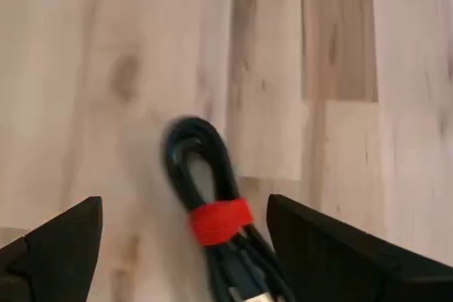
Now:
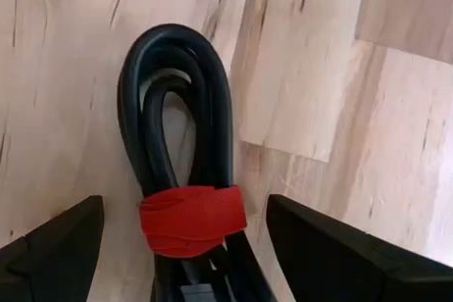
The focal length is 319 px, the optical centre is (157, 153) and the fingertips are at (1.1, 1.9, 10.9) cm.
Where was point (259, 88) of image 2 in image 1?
[245, 141]
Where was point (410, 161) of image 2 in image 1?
[359, 171]
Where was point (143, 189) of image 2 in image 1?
[187, 209]
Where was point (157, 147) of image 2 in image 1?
[189, 184]
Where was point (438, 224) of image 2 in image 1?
[390, 210]
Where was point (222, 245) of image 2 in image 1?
[239, 233]
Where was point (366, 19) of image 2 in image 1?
[307, 86]
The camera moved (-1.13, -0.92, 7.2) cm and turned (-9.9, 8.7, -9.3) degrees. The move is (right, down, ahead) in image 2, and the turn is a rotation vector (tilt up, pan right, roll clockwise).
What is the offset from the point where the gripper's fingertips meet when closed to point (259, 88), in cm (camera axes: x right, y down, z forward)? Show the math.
In image 1: (245, 141)
Lens distortion: small
With the camera's turn undone = (245, 141) rotated by (9.9, -8.7, 9.3) degrees = (201, 97)
Disparity in x = 201 − 259 = -58 px
Pixels from centre = 201 − 157 = 44 px
Depth = (focal length × move right − pixels from centre × move ahead) ÷ disparity = (319 × (-1.13) − 44 × 7.2) ÷ (-58) = (-360.47 − 316.8) ÷ (-58) = -677.27 ÷ (-58) = 11.7 cm
Right of the camera = (x − centre x) × depth ÷ focal length = (259 − 157) × 11.7 ÷ 319 = 3.7 cm
Down from the camera = (y − centre y) × depth ÷ focal length = (88 − 153) × 11.7 ÷ 319 = -2.4 cm
From the fingertips = (right, down, depth) − fingertips = (3.7, -2.4, 11.7) − (1.1, 1.9, 10.9) = (2.6, -4.3, 0.8) cm
Between the fingers? no
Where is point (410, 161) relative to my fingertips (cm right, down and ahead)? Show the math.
In image 1: (359, 171)
Lens distortion: small
With the camera's turn undone = (359, 171) rotated by (9.9, -8.7, 9.3) degrees = (296, 143)
Disparity in x = 296 − 410 = -114 px
Pixels from centre = 296 − 157 = 139 px
Depth = (focal length × move right − pixels from centre × move ahead) ÷ disparity = (319 × (-1.13) − 139 × 7.2) ÷ (-114) = (-360.47 − 1000.8) ÷ (-114) = -1361.27 ÷ (-114) = 11.9 cm
Right of the camera ≈ 9.6 cm
Down from the camera ≈ 0.3 cm
From the fingertips = (right, down, depth) − fingertips = (9.6, 0.3, 11.9) − (1.1, 1.9, 10.9) = (8.5, -1.6, 1.0) cm
Between the fingers? no
